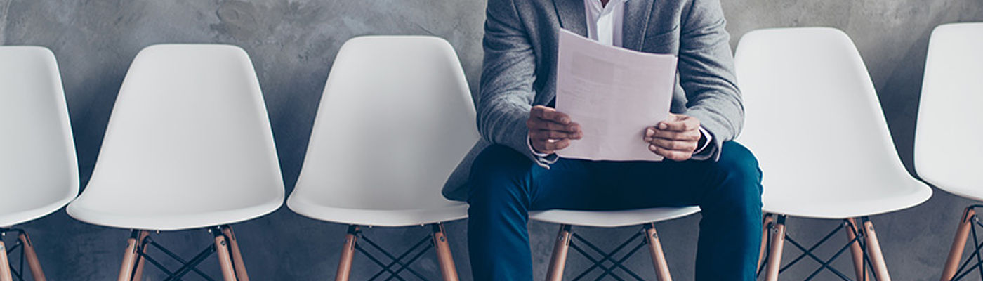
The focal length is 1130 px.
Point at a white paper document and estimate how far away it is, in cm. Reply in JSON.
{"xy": [611, 97], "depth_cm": 209.2}
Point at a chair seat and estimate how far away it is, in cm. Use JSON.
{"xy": [164, 213], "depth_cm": 270.1}
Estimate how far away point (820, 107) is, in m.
2.94
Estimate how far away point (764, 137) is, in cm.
292.5
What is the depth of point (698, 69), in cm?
248.7
